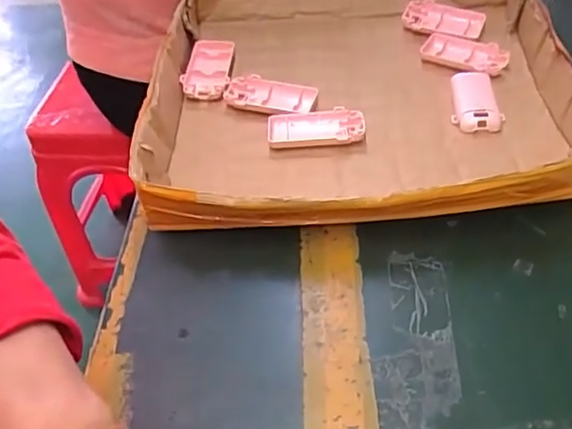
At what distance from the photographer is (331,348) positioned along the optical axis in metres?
0.41

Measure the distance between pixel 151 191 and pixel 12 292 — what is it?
16.6 centimetres

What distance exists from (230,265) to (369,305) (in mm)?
122

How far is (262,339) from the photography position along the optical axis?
1.371ft

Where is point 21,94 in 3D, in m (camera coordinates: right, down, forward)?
(-0.822, -0.369, 1.888)

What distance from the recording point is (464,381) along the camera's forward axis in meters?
0.38

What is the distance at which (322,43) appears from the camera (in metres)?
0.67

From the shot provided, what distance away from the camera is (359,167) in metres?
0.53

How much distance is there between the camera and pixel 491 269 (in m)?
0.44

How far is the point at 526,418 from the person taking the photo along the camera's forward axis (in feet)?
1.15

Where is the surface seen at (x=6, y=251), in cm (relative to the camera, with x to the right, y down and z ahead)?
(-15.5, 2.2, 33.1)

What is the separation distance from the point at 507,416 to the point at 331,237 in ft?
0.66

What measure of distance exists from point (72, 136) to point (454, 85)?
66.3 centimetres

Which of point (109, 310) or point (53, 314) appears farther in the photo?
point (109, 310)

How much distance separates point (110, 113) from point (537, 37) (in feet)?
2.25

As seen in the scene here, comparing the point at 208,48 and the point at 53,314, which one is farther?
the point at 208,48

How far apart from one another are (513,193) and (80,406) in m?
0.35

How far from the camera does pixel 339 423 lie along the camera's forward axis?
0.37 meters

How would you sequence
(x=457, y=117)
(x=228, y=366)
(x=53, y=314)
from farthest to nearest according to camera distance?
(x=457, y=117) > (x=228, y=366) > (x=53, y=314)

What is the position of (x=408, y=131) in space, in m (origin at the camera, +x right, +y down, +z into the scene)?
(0.126, -0.084, 0.572)

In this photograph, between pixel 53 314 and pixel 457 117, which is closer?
pixel 53 314

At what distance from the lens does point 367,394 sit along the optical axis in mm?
380

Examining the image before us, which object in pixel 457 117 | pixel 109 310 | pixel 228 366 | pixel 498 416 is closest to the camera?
pixel 498 416
